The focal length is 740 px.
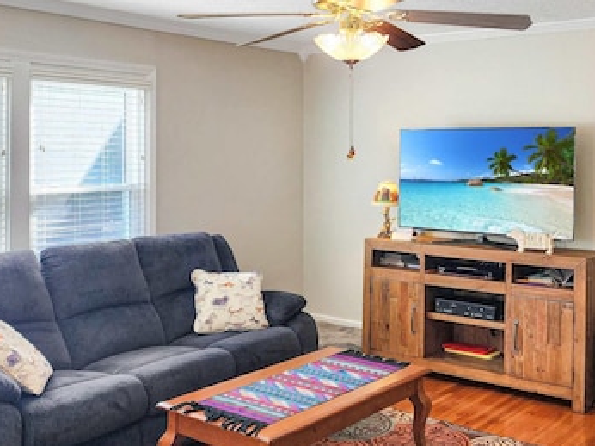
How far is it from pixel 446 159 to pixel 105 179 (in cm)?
239

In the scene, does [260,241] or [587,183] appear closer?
[587,183]

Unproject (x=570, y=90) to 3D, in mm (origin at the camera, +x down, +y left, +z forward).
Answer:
(-904, -1861, 4974)

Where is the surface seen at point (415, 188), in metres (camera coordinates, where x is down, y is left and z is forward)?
(-0.26, -0.88, 5.50)

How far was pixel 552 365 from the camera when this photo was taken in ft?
15.1

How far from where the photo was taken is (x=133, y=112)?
5.26m

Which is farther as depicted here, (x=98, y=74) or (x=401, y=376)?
(x=98, y=74)

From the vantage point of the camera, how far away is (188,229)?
18.4 ft

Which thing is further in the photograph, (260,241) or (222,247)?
(260,241)

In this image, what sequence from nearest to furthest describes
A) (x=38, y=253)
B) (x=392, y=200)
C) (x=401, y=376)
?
(x=401, y=376) < (x=38, y=253) < (x=392, y=200)

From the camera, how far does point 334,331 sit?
250 inches

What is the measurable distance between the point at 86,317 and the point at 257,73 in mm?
2687

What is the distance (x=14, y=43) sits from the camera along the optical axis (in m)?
4.50

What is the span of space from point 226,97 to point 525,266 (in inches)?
104

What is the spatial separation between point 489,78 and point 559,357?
2068mm

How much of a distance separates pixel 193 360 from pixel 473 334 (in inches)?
91.5

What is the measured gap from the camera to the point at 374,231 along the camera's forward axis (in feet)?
20.2

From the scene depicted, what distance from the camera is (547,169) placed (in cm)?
485

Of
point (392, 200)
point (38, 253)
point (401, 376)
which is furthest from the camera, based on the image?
point (392, 200)

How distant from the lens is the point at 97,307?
4348 millimetres

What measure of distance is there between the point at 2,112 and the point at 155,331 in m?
1.58

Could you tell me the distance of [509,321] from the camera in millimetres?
4765

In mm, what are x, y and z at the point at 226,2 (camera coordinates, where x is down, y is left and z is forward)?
(-1321, 425, 4480)
